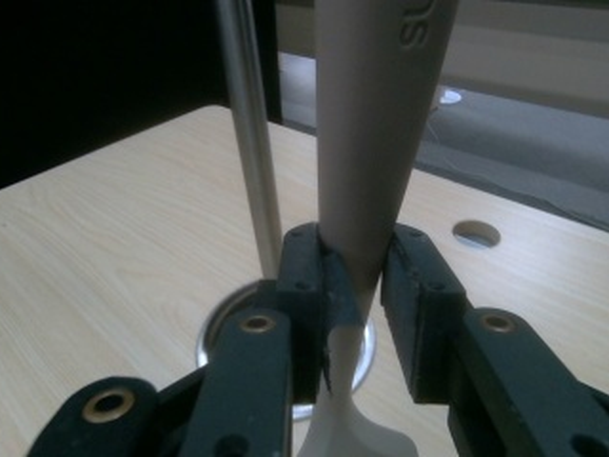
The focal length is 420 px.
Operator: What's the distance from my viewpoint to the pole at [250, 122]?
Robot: About 8.6 in from the camera.
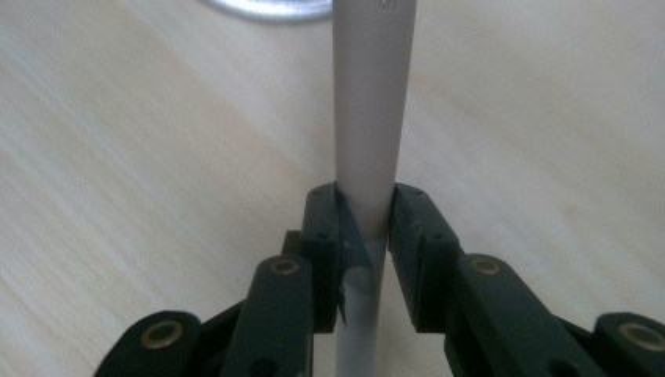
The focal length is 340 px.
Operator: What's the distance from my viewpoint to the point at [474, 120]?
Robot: About 5.9 in from the camera.
